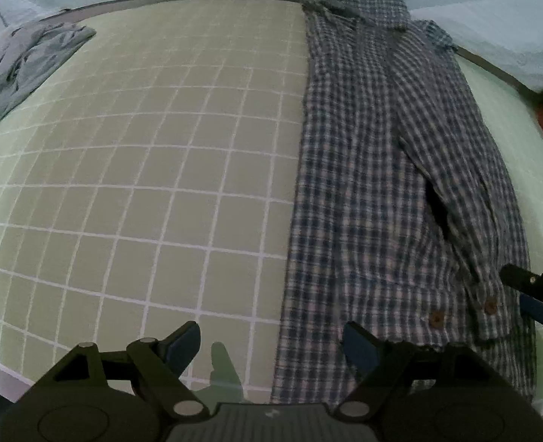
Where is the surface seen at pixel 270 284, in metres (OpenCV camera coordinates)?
(-0.001, 0.046, 0.198)

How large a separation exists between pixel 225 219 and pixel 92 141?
17.7 cm

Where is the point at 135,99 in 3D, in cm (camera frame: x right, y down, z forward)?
(-15.8, -14.5, 27.6)

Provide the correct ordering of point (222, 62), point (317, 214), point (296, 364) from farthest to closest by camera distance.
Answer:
point (222, 62)
point (317, 214)
point (296, 364)

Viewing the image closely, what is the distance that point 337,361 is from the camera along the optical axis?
6.64 inches

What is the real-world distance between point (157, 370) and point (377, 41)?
45.7 cm

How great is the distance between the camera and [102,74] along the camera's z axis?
302mm

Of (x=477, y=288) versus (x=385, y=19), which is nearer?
(x=477, y=288)

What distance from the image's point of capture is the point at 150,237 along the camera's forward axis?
204 mm

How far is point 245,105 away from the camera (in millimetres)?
280

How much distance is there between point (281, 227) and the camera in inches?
8.65

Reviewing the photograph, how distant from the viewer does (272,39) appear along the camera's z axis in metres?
0.36

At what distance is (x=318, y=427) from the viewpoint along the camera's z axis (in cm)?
4.7

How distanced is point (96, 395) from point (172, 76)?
1.130 feet

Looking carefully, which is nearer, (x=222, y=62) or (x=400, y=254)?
(x=400, y=254)

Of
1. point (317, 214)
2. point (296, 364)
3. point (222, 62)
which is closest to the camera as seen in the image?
point (296, 364)

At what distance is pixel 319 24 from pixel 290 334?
0.41m

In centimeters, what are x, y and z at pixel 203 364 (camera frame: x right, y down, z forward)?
(-4.7, 9.5, 16.6)

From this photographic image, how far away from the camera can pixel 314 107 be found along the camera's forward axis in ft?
0.84

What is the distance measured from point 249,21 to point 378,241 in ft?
1.40

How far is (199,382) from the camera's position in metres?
0.16

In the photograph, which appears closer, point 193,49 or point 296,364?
point 296,364

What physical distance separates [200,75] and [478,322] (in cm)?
38.5
